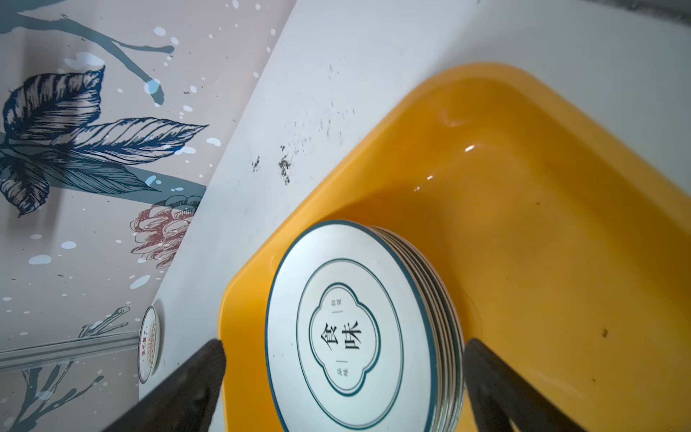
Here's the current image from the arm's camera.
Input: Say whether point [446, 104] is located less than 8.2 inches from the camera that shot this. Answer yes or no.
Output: Yes
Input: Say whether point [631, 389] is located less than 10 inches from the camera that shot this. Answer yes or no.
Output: Yes
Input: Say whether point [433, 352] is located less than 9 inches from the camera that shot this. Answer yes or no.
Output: Yes
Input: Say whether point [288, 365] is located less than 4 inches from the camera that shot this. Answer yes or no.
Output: No
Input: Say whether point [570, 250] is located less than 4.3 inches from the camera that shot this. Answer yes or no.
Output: No
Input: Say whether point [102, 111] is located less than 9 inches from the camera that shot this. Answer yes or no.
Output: No
